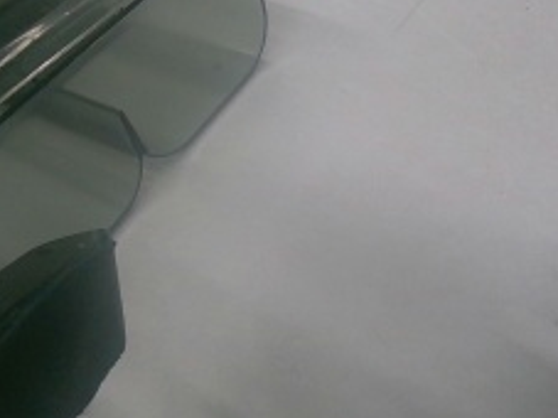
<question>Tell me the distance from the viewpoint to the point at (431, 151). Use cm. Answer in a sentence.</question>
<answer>The point at (431, 151) has a depth from the camera of 14.2 cm.</answer>
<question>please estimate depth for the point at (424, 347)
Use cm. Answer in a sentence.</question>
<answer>The point at (424, 347) lies at roughly 11.0 cm from the camera.</answer>
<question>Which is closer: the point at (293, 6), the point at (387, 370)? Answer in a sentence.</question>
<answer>From the camera's viewpoint, the closer of the point at (293, 6) and the point at (387, 370) is the point at (387, 370).</answer>
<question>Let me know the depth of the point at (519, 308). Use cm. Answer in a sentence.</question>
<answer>Measured from the camera, the point at (519, 308) is 11.2 cm away.</answer>
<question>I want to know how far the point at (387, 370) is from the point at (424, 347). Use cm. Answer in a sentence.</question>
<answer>The 3D distance between the point at (387, 370) and the point at (424, 347) comes to 0.9 cm.</answer>
